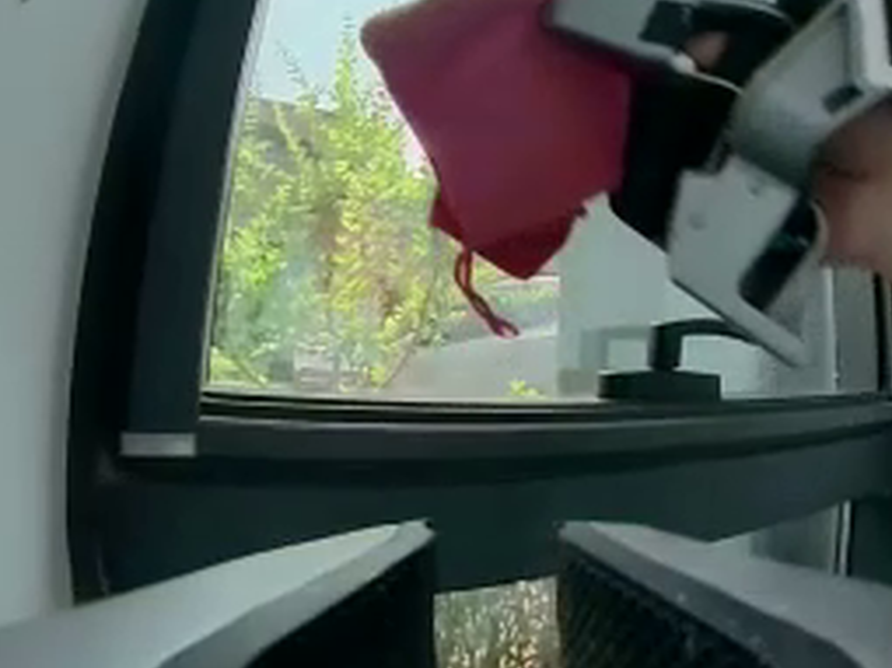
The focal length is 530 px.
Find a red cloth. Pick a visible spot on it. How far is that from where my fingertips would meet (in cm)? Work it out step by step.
Where the fingertips would meet: pixel (527, 507), depth ≈ 11.0 cm
Red cloth: pixel (515, 117), depth ≈ 21.7 cm
Forward = object depth − fingertip depth = 21.7 − 11.0 = 10.7 cm
Right of the fingertips ≈ 0.2 cm
Down from the fingertips ≈ -11.5 cm
Distance = √(forward² + right² + down²) = √(10.7² + 0.2² + (-11.5)²) = 15.7 cm
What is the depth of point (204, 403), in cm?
22.9
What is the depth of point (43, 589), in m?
0.13
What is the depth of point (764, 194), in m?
0.17
